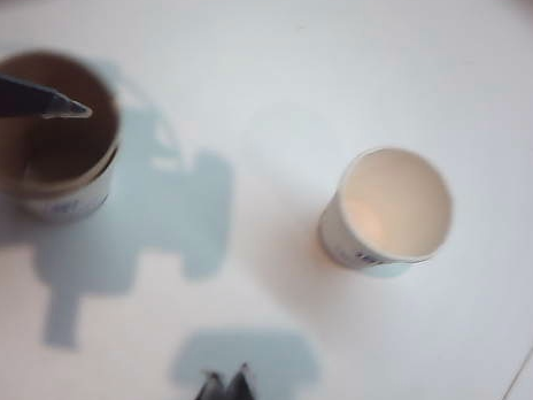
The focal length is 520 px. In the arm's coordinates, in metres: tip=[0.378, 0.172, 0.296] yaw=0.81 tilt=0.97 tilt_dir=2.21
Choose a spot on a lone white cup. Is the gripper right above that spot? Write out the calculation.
Lone white cup: pixel (387, 212)
Where the gripper would land: (163, 388)
Offset right in the image ≈ 0.147 m
Offset up in the image ≈ 0.124 m
Image right, in the arm's axes = (cos(yaw), sin(yaw)) = (cos(0.81), sin(0.81)) = (0.689, 0.724)
Image up, in the arm's axes = (-sin(yaw), cos(yaw)) = (-0.724, 0.689)
Move = offset right × image right + offset up × image up = 0.147 × (0.689, 0.724) + 0.124 × (-0.724, 0.689) = (0.012, 0.192) m
Target = tip + move = (0.378, 0.172) + (0.012, 0.192) = (0.390, 0.364) m
Distance to move = √(0.012² + 0.192²) = 0.192 m
Lined up (within 0.02 m)? 0.192 ≥ 0.02, so no
